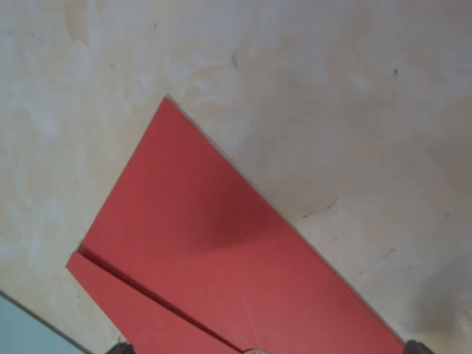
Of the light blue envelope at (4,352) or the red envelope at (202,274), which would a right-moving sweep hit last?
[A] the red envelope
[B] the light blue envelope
A
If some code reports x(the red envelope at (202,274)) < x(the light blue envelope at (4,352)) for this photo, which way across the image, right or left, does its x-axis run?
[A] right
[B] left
B
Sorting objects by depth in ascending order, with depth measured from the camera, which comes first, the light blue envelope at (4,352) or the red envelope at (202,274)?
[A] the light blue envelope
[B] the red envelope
B
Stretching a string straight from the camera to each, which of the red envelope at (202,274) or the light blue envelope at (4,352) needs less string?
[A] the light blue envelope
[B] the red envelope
B
